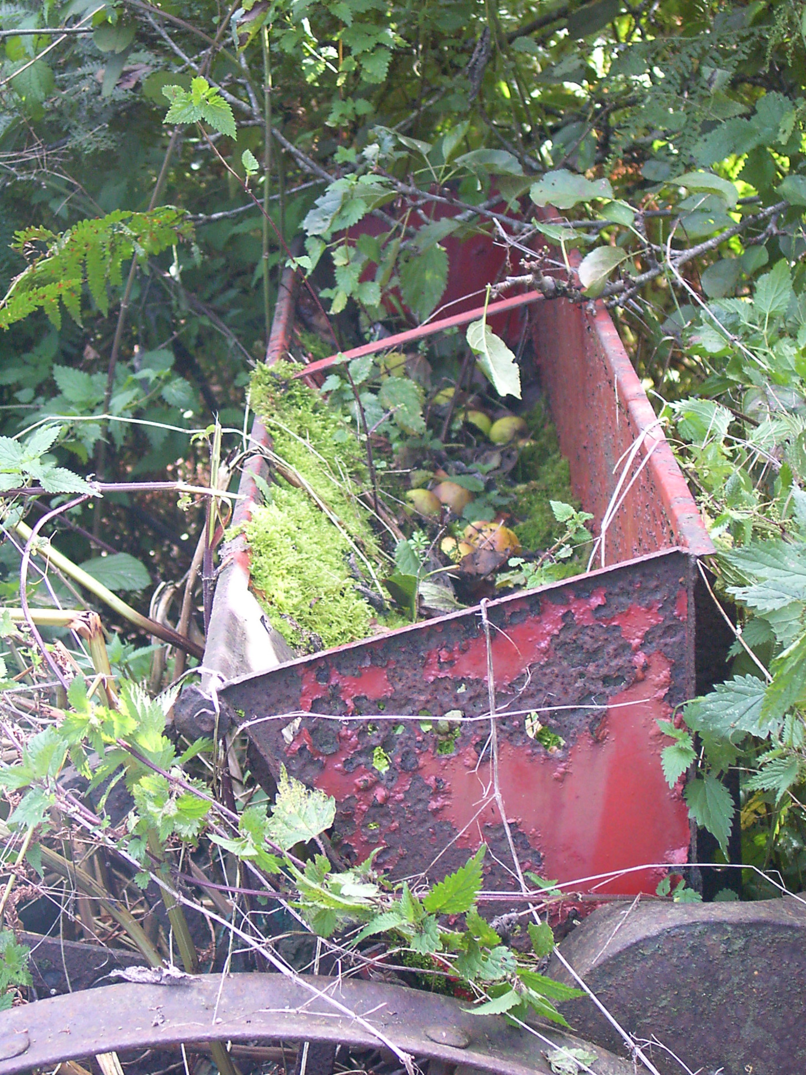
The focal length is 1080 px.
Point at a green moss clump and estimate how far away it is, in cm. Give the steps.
Pixel: (302, 526)
Endpoints: (295, 367), (322, 644)
Span in the image = sqrt((322 - 295)**2 + (644 - 367)**2) = 278 px
Physical span ~ 36.0 cm
Distance from the camera = focal length * physical span / span in the image = 1080 * 36.0 / 278 = 139.9 cm
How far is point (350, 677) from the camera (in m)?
1.028
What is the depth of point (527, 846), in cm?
105.8
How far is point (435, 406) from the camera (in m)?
1.866
